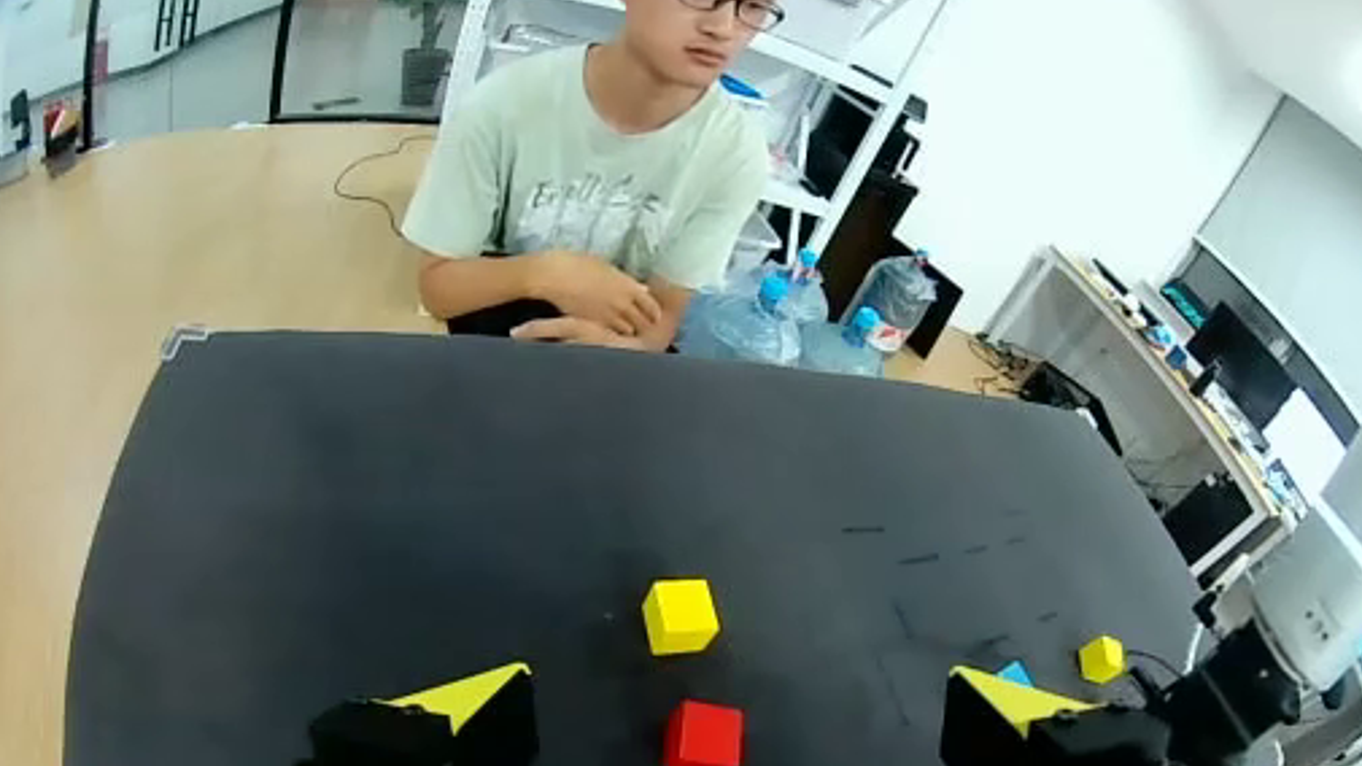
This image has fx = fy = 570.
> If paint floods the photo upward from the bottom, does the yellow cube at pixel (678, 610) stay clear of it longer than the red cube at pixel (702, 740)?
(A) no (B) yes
B
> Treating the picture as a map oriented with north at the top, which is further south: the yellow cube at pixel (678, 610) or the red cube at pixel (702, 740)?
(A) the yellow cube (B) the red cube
B
